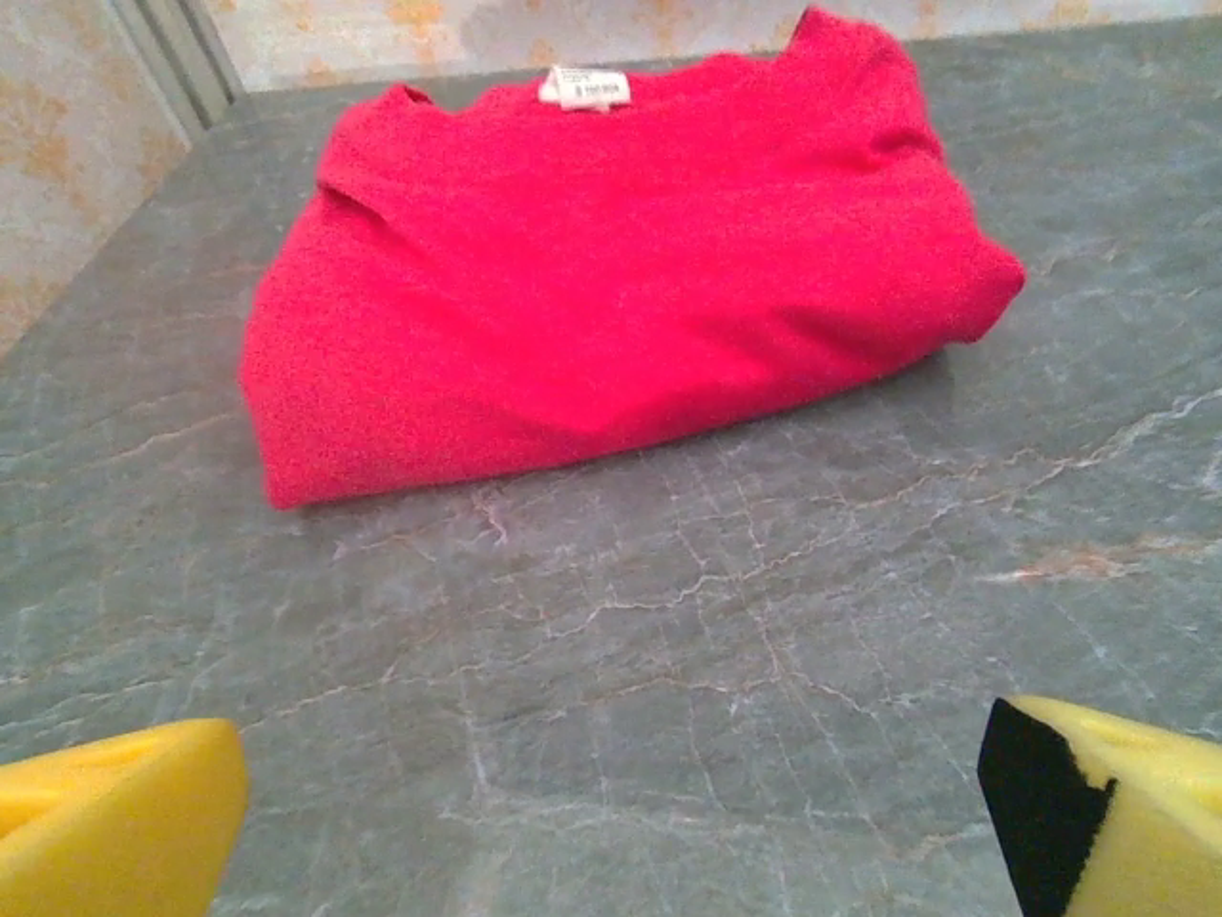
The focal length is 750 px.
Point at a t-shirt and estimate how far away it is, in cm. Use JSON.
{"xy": [611, 268], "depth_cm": 22.1}
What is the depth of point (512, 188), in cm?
24.0
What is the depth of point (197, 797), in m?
0.084
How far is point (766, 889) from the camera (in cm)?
14.9
